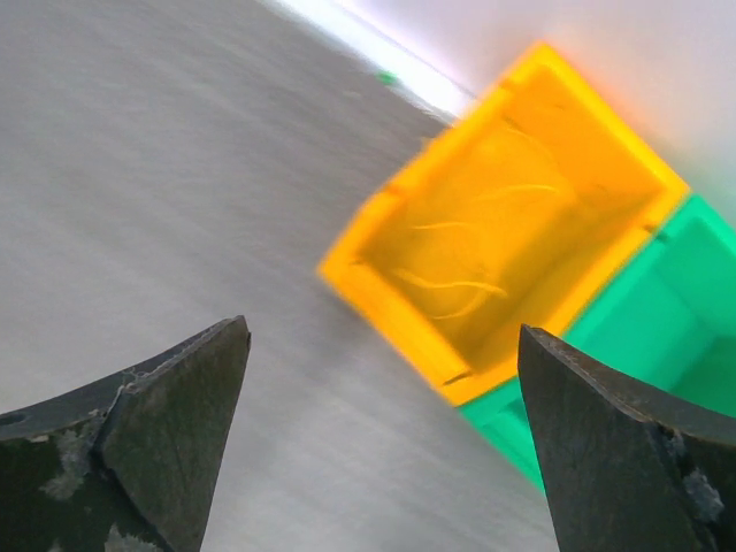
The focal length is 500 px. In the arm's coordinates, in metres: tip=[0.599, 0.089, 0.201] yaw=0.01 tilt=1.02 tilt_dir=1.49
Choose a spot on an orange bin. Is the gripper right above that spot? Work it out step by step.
Orange bin: pixel (493, 236)
Spot straight below the gripper: (348, 338)
Offset right in the picture ≈ 0.099 m
Offset up in the picture ≈ 0.070 m
Picture right, in the arm's axes = (cos(yaw), sin(yaw)) = (cos(0.01), sin(0.01)) = (1.000, 0.010)
Picture up, in the arm's axes = (-sin(yaw), cos(yaw)) = (-0.010, 1.000)
Move = offset right × picture right + offset up × picture up = 0.099 × (1.000, 0.010) + 0.070 × (-0.010, 1.000) = (0.098, 0.071) m
New position = tip + move = (0.599, 0.089) + (0.098, 0.071) = (0.697, 0.160) m
Distance to move = √(0.098² + 0.071²) = 0.121 m
Lined up (within 0.02 m)? 0.121 ≥ 0.02, so no
